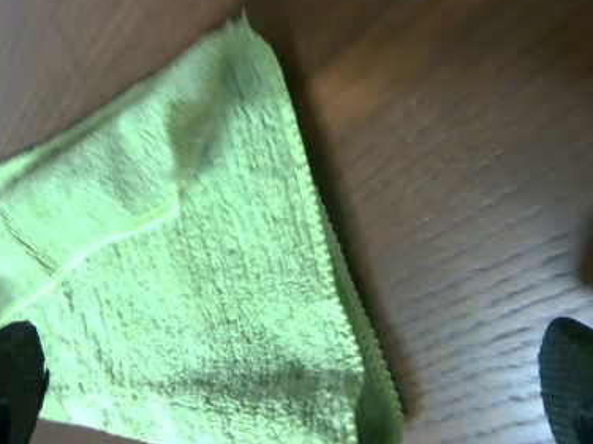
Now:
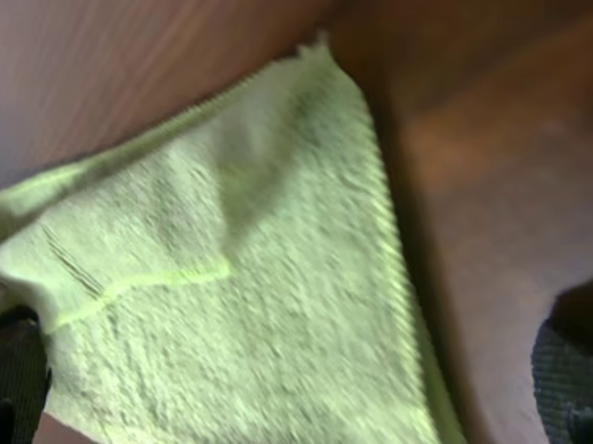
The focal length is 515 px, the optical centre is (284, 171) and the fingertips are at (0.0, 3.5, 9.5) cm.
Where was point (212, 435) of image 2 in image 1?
[166, 377]
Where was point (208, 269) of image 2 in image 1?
[160, 212]
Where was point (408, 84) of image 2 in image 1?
[311, 41]
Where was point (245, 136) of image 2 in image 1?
[186, 92]
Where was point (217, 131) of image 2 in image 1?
[161, 95]
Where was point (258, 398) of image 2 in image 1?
[205, 333]
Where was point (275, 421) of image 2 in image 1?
[220, 349]
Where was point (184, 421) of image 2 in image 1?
[139, 373]
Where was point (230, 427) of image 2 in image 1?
[181, 366]
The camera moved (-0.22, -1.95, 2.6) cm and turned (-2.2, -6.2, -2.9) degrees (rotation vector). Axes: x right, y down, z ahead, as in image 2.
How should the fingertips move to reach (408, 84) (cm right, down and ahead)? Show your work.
Match in image 1: (311, 41)
Lens distortion: small
With the camera's turn undone = (311, 41) rotated by (2.2, 6.2, 2.9) degrees = (375, 21)
Shift in y = 21 - 84 = -63 px
Pixels from centre = 21 - 171 = -150 px
Depth = (focal length · move down - pixels from centre · move ahead) / shift = (515 · (-1.95) - (-150) · 2.6) / (-63) = (-1004.25 - (-390)) / (-63) = -614.25 / (-63) = 9.8 cm
Right of the camera = (x - centre x) · depth / focal length = (408 - 284) · 9.8 / 515 = 2.4 cm
Down from the camera = (y - centre y) · depth / focal length = (84 - 171) · 9.8 / 515 = -1.7 cm
Offset = (right, down, depth) - fingertips = (2.4, -1.7, 9.8) - (0.0, 3.5, 9.5) = (2.4, -5.2, 0.3) cm
Would the fingertips close on that exact spot? no
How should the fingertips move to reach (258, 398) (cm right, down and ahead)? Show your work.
Match in image 1: (205, 333)
Lens distortion: small
With the camera's turn undone = (205, 333) rotated by (2.2, 6.2, 2.9) degrees = (254, 307)
Shift in y = 307 - 398 = -91 px
Pixels from centre = 307 - 171 = 136 px
Depth = (focal length · move down - pixels from centre · move ahead) / shift = (515 · (-1.95) - 136 · 2.6) / (-91) = (-1004.25 - 353.6) / (-91) = -1357.85 / (-91) = 14.9 cm
Right of the camera = (x - centre x) · depth / focal length = (258 - 284) · 14.9 / 515 = -0.8 cm
Down from the camera = (y - centre y) · depth / focal length = (398 - 171) · 14.9 / 515 = 6.6 cm
Offset = (right, down, depth) - fingertips = (-0.8, 6.6, 14.9) - (0.0, 3.5, 9.5) = (-0.8, 3.1, 5.4) cm
Would the fingertips close on that exact spot? no
